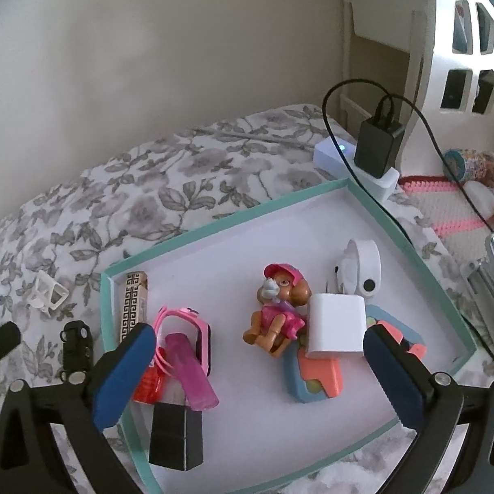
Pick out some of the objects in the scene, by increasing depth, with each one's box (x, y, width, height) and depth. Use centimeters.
- black box: [149, 402, 54, 69], 12.5 cm
- pink plastic tube: [165, 333, 54, 78], 14.0 cm
- teal-rimmed white tray: [100, 180, 376, 314], 15.4 cm
- white box: [306, 293, 60, 65], 15.5 cm
- toy dog figurine: [243, 264, 69, 93], 16.0 cm
- blue and orange toy: [283, 305, 143, 98], 16.1 cm
- pink smartwatch: [152, 307, 59, 71], 18.5 cm
- black toy car: [59, 320, 34, 61], 18.8 cm
- black power adapter: [354, 117, 50, 62], 22.9 cm

